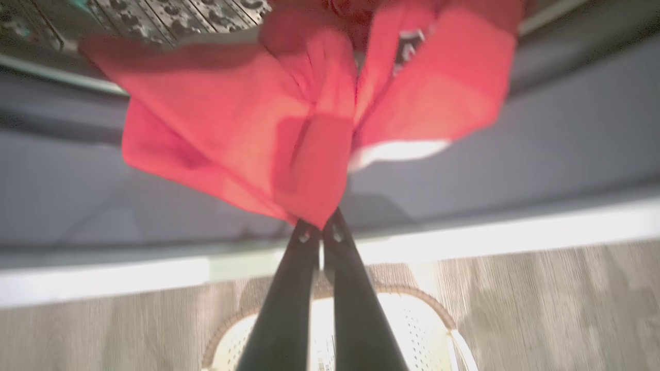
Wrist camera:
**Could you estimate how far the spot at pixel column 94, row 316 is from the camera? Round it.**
Close to 41 centimeters.

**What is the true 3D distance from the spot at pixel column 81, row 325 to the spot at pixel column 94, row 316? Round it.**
roughly 2 centimeters

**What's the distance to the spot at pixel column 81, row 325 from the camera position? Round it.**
The camera is 40 centimeters from the spot at pixel column 81, row 325.

